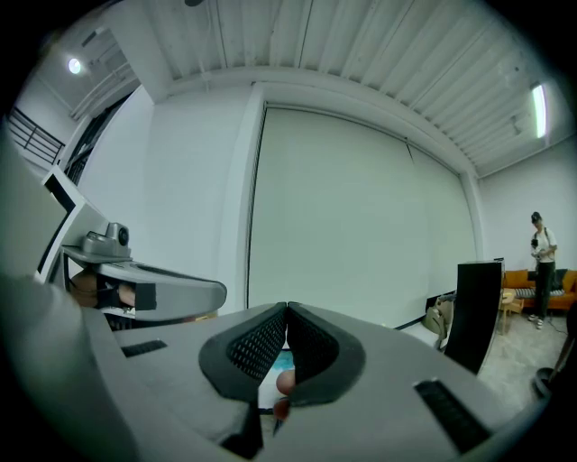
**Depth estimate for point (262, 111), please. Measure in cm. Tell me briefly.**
From the viewpoint of this photo, point (262, 111) is 95.4 centimeters away.

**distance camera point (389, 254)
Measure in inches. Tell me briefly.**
Along the camera's viewing axis, point (389, 254) is 37.8 inches out.

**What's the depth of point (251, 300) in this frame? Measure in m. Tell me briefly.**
Point (251, 300) sits 0.786 meters from the camera.

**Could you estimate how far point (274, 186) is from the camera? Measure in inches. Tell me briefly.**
The camera sees point (274, 186) at a depth of 36.3 inches.

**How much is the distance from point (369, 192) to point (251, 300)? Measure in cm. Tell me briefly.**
distance from point (369, 192) to point (251, 300) is roughly 120.7 centimeters

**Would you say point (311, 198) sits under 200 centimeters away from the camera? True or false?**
true

